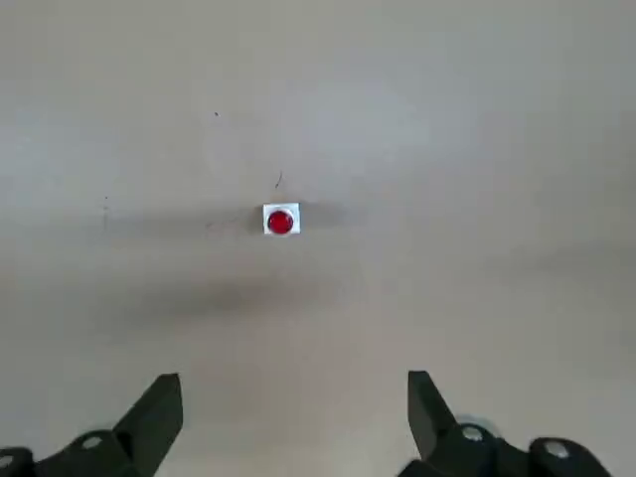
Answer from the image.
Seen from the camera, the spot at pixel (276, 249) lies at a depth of 45.0 cm.
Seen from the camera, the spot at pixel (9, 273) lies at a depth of 44.0 cm.
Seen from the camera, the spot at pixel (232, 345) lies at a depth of 46.8 cm.
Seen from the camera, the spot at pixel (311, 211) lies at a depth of 44.4 cm.
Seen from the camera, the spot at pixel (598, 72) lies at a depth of 43.2 cm.
